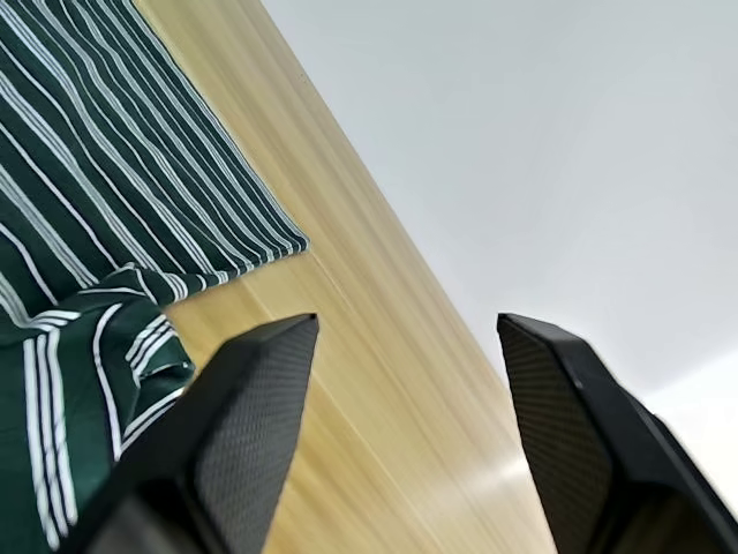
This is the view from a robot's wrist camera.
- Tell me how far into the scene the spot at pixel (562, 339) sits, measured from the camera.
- 72 mm
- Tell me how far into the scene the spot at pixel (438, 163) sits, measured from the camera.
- 575 mm
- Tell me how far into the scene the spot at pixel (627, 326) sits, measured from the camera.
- 623 mm
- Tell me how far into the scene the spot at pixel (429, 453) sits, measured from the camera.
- 358 mm
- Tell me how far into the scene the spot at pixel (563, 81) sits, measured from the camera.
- 512 mm
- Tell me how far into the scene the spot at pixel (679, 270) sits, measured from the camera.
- 576 mm
